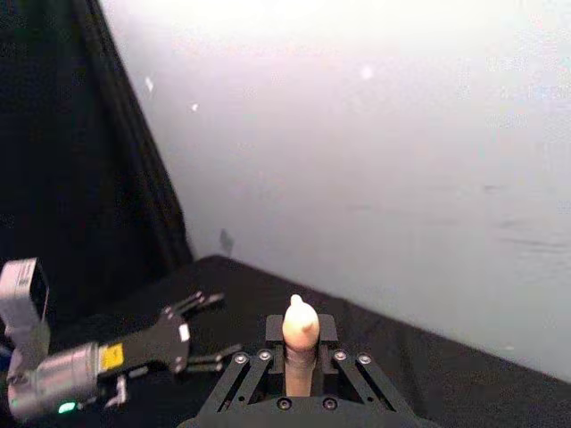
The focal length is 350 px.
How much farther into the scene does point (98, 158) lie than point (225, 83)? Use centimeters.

27.5 cm

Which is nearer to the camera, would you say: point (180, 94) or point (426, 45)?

point (426, 45)

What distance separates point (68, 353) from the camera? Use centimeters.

35.9 cm

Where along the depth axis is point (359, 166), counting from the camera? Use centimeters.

47.9 cm

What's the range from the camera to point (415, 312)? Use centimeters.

50.7 cm

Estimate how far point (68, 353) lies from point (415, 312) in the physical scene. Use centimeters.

43.9 cm

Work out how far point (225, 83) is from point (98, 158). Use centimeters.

47.1 cm

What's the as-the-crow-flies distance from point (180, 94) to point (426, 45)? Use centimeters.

54.6 cm

